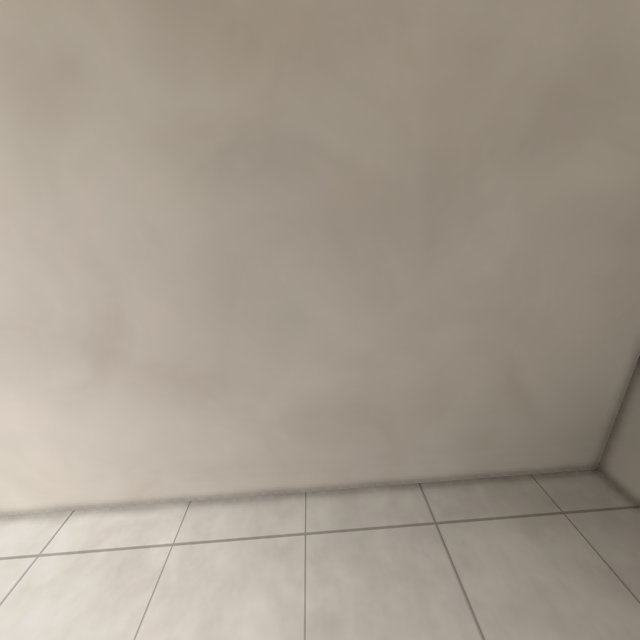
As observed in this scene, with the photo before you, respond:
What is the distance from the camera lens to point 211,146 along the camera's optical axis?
626mm

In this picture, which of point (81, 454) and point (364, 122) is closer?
point (364, 122)

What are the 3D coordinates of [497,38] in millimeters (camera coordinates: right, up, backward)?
(361, 572, -580)

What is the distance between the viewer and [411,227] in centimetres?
70.3

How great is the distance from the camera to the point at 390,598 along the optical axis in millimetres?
714

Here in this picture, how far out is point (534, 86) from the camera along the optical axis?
2.007 ft

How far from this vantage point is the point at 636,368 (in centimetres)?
87.0

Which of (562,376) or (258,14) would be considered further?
(562,376)

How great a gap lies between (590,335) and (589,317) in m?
0.060

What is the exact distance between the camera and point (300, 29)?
563 millimetres

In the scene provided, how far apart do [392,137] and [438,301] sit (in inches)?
16.28

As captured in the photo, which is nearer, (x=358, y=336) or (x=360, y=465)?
(x=358, y=336)

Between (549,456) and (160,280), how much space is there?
53.32 inches

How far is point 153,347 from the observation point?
78.6 cm

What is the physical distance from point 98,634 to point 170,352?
26.77 inches

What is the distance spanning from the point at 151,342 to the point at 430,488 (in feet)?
3.316

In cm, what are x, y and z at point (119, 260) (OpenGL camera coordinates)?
(-49.3, 14.6, -70.2)

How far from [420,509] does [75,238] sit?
123.5 cm

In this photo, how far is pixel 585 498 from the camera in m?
0.923

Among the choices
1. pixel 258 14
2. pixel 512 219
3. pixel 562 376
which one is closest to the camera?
pixel 258 14

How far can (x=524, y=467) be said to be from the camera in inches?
39.47

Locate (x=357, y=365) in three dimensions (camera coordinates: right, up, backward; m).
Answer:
(0.109, -0.133, -0.832)

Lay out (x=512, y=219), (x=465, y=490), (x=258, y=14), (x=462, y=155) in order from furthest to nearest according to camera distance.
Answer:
1. (x=465, y=490)
2. (x=512, y=219)
3. (x=462, y=155)
4. (x=258, y=14)
